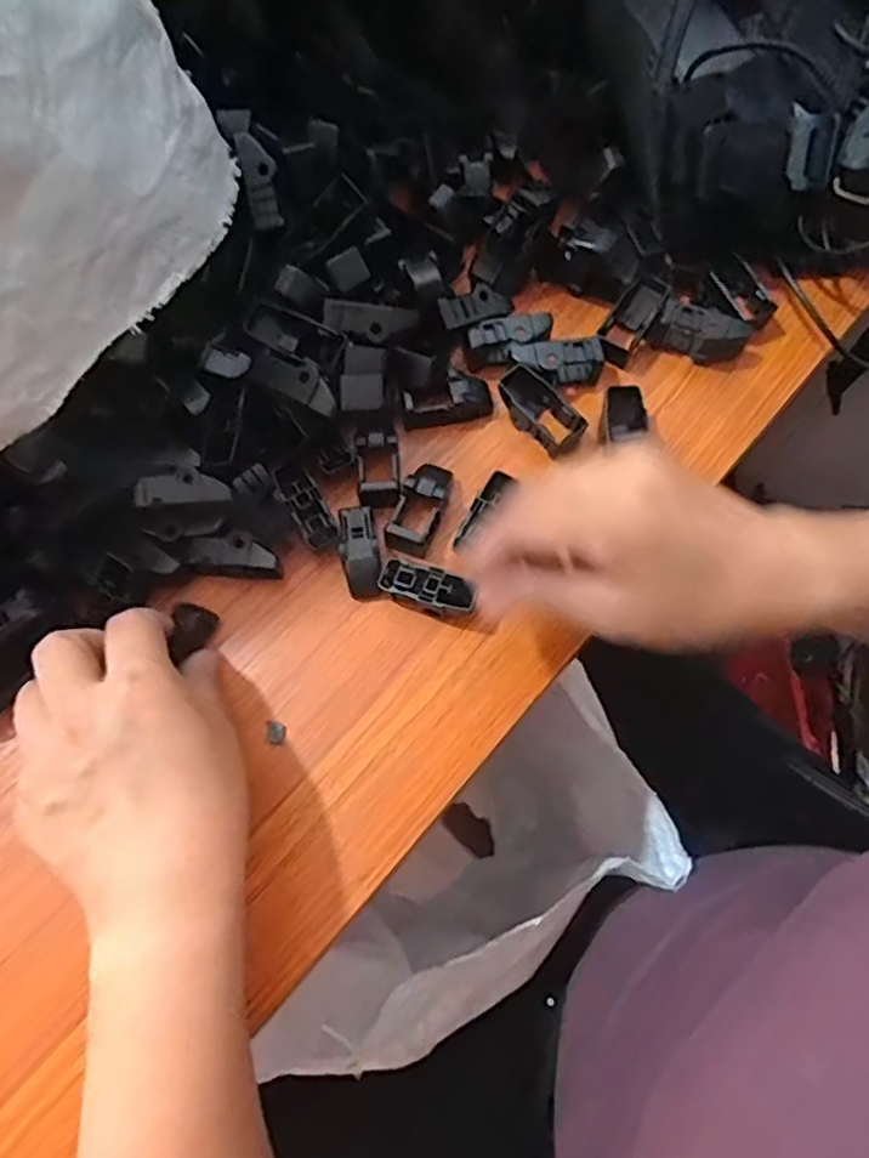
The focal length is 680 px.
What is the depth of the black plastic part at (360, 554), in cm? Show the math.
Edge pixels: (353, 507), (366, 600)
Physical size: about 4.6 cm
Apparent size = sqrt((366 - 353)^2 + (600 - 507)^2) = 94 px
Distance = focal length * physical size / apparent size = 680 * 4.6 / 94 = 33.3 cm
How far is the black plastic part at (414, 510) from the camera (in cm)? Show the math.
Edge pixels: (436, 465), (401, 551)
Physical size: about 4.7 cm
Apparent size = sqrt((436 - 401)^2 + (551 - 465)^2) = 93 px
Distance = focal length * physical size / apparent size = 680 * 4.7 / 93 = 34.4 cm
